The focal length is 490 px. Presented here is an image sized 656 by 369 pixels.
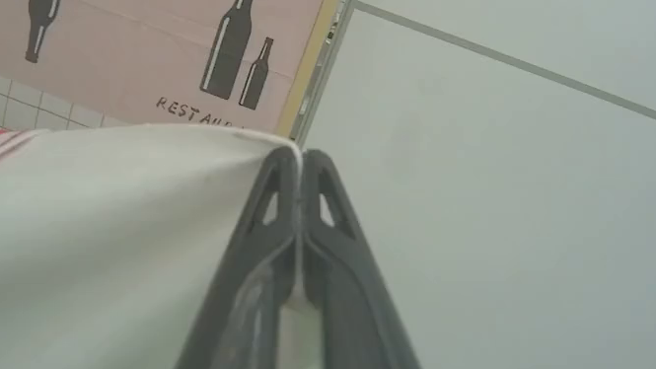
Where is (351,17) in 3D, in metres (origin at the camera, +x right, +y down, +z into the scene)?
(0.041, -0.277, 0.785)

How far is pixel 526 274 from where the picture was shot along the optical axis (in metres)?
0.95

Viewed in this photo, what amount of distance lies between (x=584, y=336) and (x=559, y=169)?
0.34m

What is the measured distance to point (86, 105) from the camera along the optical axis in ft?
2.21

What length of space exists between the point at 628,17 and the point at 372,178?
0.49m

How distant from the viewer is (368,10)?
2.580 feet

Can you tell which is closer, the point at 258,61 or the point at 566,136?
the point at 258,61

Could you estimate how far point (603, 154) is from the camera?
0.87m

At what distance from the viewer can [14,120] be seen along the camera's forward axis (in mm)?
681

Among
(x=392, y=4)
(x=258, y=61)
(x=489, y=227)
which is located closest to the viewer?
(x=258, y=61)

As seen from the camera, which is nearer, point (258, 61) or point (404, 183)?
point (258, 61)

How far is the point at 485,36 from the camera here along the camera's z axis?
799mm

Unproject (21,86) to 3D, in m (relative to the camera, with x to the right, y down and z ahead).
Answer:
(-0.452, -0.142, 0.666)

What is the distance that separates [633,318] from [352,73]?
687 mm

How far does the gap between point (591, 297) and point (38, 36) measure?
3.386ft

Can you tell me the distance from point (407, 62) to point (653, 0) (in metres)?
0.39

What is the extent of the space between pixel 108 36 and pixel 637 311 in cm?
102.7

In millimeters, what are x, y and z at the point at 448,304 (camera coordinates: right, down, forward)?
(223, 220, 973)

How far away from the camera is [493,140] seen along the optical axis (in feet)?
2.83

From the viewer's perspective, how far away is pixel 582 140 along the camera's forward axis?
861 millimetres

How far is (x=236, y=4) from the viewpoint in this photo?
2.065ft

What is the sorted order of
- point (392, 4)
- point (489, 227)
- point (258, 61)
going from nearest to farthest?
point (258, 61) → point (392, 4) → point (489, 227)

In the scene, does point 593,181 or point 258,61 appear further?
point 593,181
